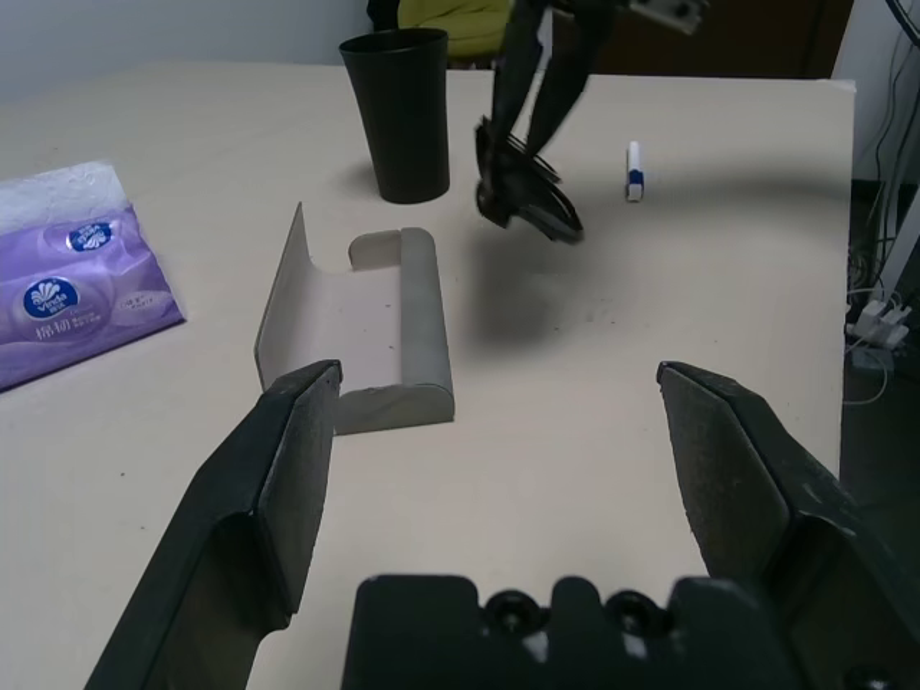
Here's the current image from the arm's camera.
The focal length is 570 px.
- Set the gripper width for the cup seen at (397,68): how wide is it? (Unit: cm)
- 6 centimetres.
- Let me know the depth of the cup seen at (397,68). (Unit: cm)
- 39 centimetres.
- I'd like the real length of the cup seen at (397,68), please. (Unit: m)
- 0.13 metres.
